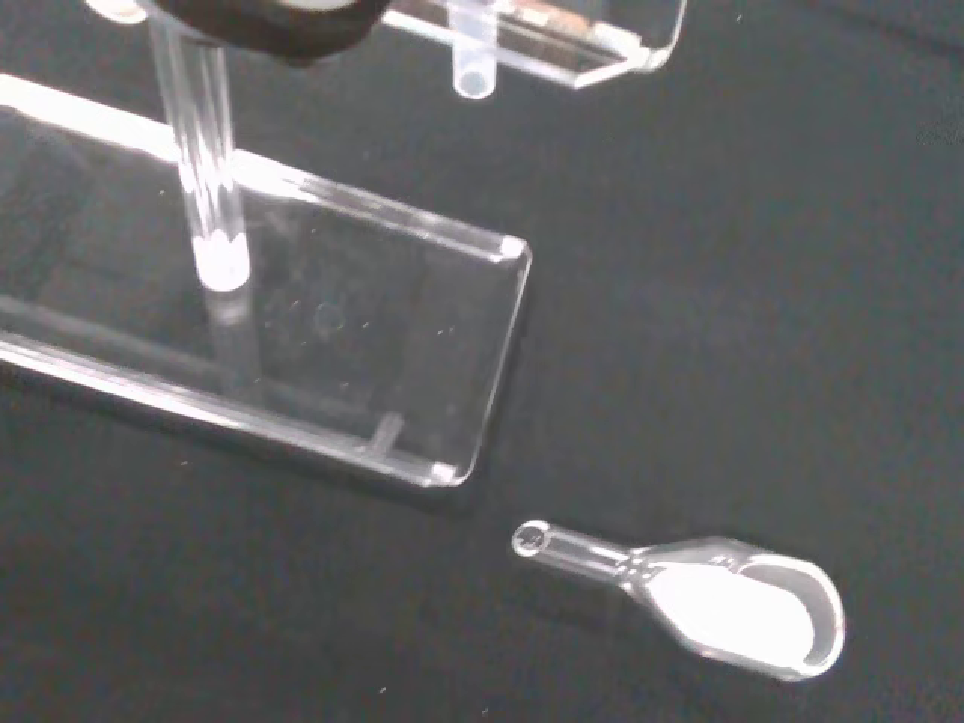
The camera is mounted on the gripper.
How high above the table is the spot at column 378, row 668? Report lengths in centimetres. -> It's 0.0 cm up.
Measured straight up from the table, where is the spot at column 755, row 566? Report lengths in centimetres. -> It's 1.6 cm up.
